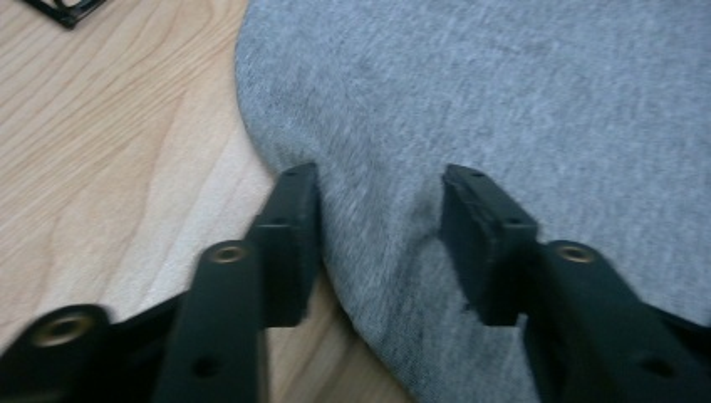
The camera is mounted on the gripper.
Operator: How far back from the lens is the point at <198, 153> (centimetres)?
Robot: 11.8 centimeters
Operator: The point at <113, 207> is how far from the camera (centimetres)?
Robot: 11.0 centimeters
Operator: Quick one: depth of the point at <379, 26> (centimetres)?
Robot: 13.1 centimeters
Operator: The point at <396, 36> is how far from the camera (centimetres)?
Robot: 12.9 centimeters
Operator: What's the distance to the point at <555, 303> from the camera position (centimetres)?
Robot: 6.3 centimeters
Operator: Distance of the point at <34, 277> from the lens (centimetres)?
Robot: 10.1 centimeters
Operator: how far is the point at <555, 303> from the point at <302, 331> in real life
In centimetres, please.
Robot: 6.5 centimeters
